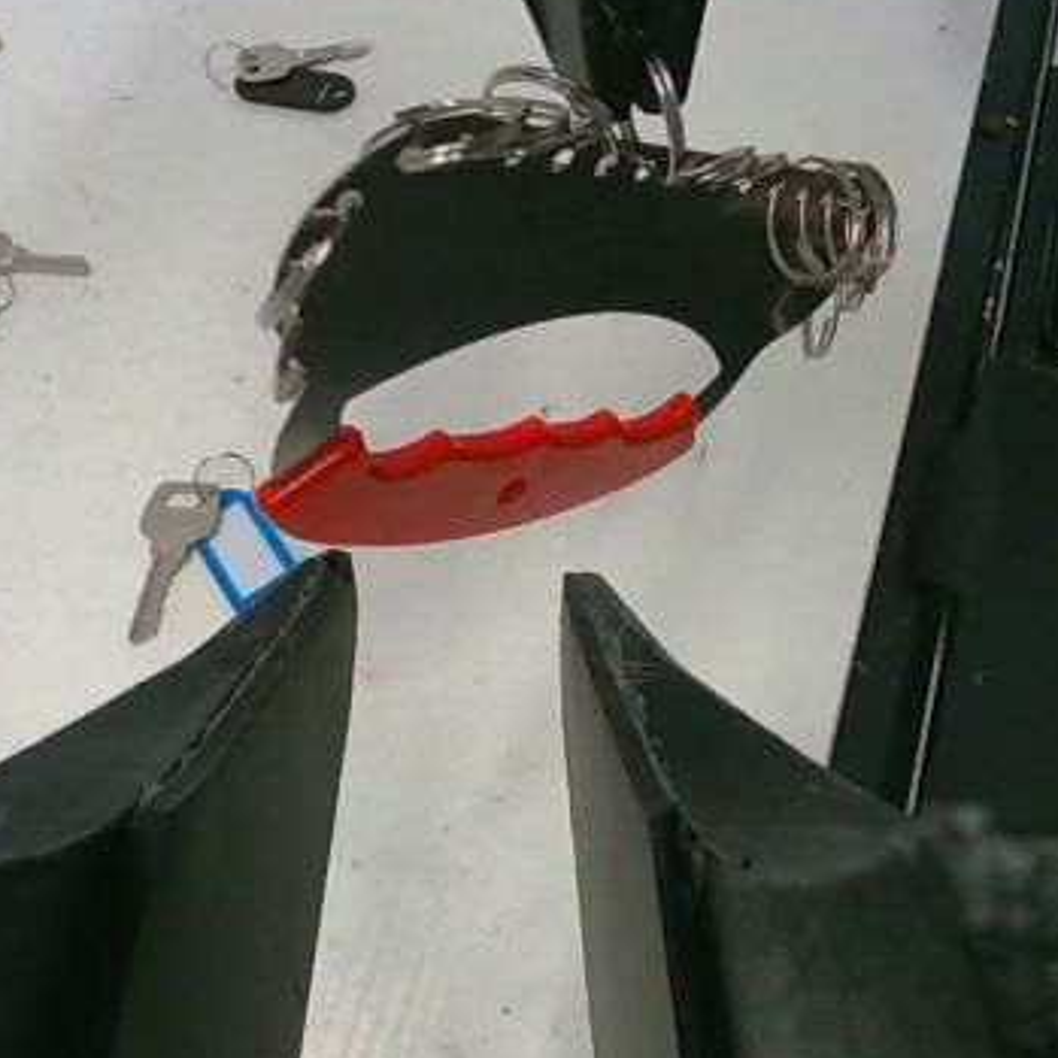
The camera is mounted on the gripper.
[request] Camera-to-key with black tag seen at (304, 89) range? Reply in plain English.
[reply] Its depth is about 46.1 cm.
